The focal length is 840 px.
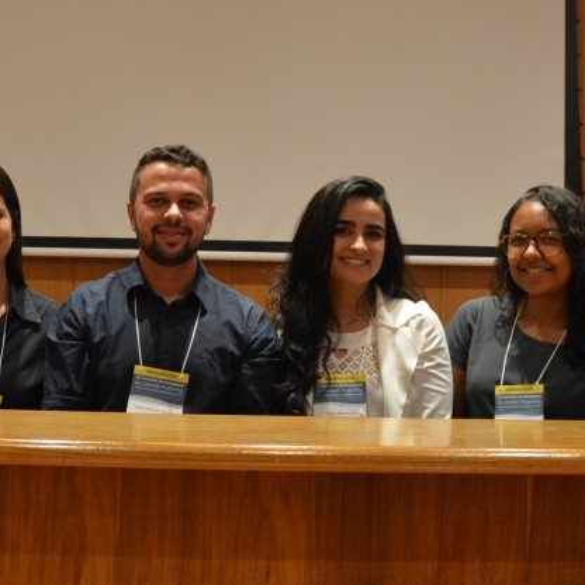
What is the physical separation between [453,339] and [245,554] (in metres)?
1.27

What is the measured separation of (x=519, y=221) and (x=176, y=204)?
92cm

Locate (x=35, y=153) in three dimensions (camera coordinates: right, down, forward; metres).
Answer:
(-1.06, -0.58, 3.41)

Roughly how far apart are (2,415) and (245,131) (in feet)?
7.24

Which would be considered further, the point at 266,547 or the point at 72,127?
the point at 72,127

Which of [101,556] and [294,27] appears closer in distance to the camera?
[101,556]

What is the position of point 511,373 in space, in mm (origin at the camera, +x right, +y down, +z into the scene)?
(562, 208, 2199)

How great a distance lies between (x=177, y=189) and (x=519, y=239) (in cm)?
91

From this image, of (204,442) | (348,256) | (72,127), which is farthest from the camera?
(72,127)

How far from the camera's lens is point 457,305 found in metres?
3.53

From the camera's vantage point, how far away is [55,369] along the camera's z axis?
2.07 m

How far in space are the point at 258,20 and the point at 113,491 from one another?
8.60ft

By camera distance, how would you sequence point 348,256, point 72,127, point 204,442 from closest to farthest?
point 204,442, point 348,256, point 72,127

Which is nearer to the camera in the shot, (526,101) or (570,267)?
(570,267)

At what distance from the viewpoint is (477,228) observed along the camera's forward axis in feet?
11.6

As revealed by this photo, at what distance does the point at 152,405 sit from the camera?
2.01m

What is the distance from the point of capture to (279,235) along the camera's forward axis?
3.48m

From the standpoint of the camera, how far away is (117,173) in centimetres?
345

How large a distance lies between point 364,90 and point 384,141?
22cm

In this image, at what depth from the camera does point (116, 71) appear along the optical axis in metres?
3.42

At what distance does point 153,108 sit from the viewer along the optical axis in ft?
11.3

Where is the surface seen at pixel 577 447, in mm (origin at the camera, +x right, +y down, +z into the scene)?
(412, 225, 1243)

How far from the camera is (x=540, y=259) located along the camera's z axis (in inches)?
87.3
